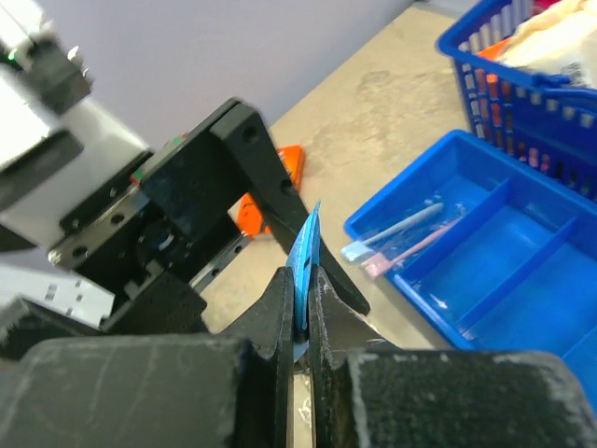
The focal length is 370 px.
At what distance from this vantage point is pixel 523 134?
0.40m

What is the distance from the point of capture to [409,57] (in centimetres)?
68.8

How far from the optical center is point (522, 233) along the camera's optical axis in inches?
17.72

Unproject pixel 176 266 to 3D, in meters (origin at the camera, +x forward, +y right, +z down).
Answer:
(0.204, -0.072, 0.020)

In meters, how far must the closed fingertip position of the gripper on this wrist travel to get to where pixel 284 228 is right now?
0.04

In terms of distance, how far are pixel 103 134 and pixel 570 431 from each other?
0.536ft

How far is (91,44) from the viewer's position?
0.53 metres

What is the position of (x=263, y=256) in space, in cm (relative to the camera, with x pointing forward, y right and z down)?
(59.6, -6.9, 4.3)

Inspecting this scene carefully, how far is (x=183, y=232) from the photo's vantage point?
18.1 cm

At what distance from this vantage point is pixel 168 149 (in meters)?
0.16

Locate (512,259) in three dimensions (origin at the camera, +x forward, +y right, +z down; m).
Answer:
(0.440, 0.250, 0.037)

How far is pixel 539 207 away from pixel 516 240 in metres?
0.05

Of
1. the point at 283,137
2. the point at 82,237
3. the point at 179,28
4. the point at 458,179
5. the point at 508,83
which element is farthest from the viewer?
the point at 283,137

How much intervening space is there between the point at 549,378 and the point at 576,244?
1.567 ft

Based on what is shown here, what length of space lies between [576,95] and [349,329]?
1.050 feet

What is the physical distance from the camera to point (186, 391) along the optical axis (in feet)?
0.10

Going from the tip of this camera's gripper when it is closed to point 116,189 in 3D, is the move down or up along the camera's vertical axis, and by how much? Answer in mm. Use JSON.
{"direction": "up", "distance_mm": 36}

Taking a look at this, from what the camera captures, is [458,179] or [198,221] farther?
[458,179]

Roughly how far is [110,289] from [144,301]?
1.7 centimetres

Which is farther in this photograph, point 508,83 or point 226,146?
point 508,83

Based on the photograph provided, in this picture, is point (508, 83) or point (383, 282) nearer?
point (508, 83)

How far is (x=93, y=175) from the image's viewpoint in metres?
0.15

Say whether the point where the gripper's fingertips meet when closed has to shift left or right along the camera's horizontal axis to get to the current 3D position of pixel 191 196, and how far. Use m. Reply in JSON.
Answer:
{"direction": "left", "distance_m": 0.053}

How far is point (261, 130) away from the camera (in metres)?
0.17

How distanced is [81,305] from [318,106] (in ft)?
1.73

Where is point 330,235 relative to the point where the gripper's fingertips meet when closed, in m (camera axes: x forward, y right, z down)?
(0.416, 0.039, -0.009)

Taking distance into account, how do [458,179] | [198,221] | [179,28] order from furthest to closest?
[179,28] → [458,179] → [198,221]
